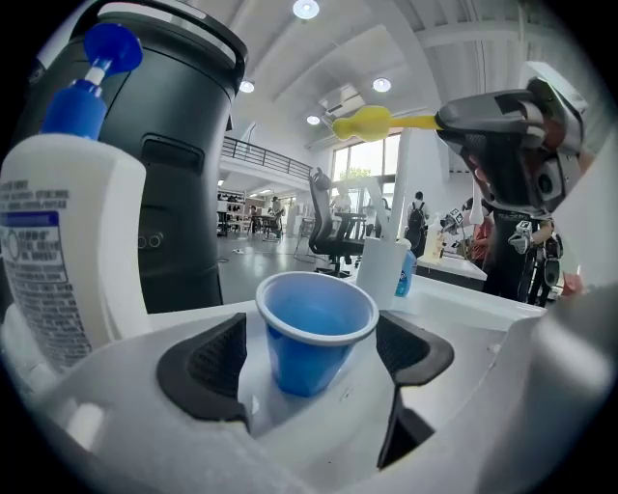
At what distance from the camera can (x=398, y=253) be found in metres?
0.16

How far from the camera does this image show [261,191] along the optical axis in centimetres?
586.2

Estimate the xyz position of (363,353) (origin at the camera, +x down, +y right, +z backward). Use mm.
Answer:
(111, 52, -119)

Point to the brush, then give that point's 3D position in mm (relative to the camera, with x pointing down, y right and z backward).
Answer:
(373, 121), at (-107, 55, -101)

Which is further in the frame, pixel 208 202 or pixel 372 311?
pixel 208 202

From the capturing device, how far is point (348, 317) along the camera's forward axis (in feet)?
0.28

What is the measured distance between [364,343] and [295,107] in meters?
6.85

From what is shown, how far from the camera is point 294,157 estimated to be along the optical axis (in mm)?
5743

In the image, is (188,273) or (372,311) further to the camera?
(188,273)

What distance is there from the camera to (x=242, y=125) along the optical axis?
159.31 inches

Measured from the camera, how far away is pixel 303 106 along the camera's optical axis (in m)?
4.43

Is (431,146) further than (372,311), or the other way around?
(431,146)

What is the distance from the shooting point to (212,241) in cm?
31.9

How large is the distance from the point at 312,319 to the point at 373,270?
10.5cm

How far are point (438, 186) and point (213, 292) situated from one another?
4.71m

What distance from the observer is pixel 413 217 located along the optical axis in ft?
8.16

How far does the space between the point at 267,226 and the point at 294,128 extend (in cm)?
423.2

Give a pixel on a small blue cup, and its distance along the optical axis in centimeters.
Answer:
(315,323), 9.5 centimeters

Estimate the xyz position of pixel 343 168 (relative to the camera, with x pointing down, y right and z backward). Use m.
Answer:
(-3.092, 1.330, -5.656)

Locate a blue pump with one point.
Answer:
[74, 111]
